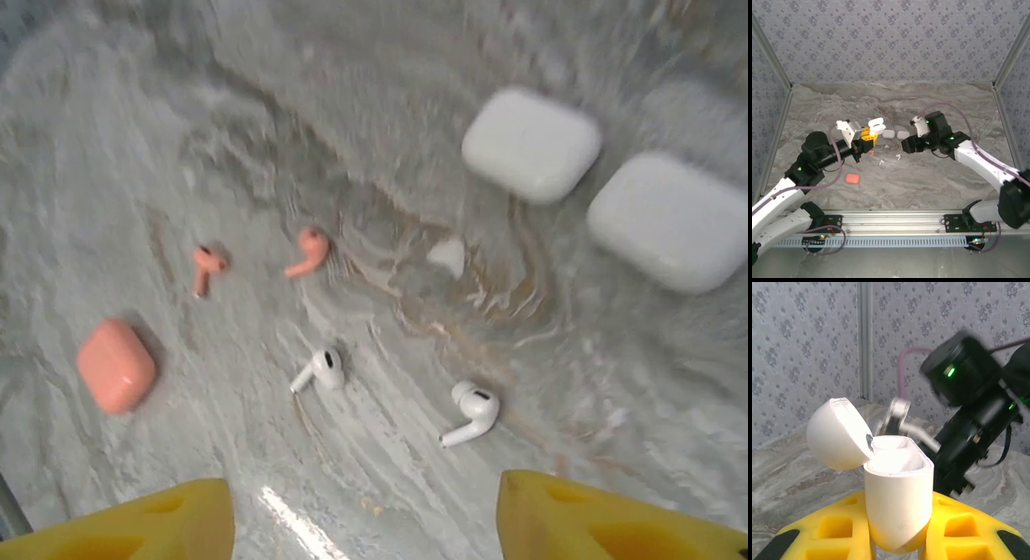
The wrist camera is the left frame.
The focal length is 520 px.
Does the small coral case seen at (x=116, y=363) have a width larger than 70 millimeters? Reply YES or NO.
NO
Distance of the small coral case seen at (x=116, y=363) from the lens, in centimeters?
31.9 centimeters
